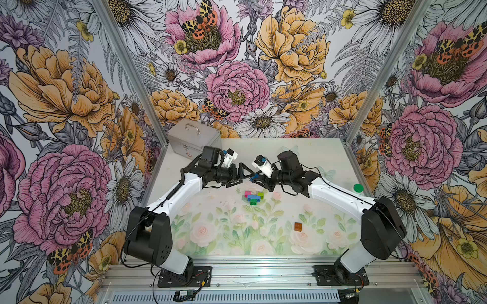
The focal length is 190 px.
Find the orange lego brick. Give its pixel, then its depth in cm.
(297, 226), 86.9 cm
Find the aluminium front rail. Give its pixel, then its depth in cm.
(236, 274), 77.3 cm
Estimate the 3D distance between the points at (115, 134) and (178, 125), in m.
0.33
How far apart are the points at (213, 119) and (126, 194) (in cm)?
59.5
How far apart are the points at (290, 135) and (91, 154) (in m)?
1.01
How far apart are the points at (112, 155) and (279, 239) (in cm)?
79.3
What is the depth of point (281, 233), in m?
0.87
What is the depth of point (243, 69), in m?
0.93
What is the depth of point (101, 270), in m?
0.74
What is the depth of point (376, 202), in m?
0.48
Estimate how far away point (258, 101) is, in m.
1.06
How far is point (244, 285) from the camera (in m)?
0.73
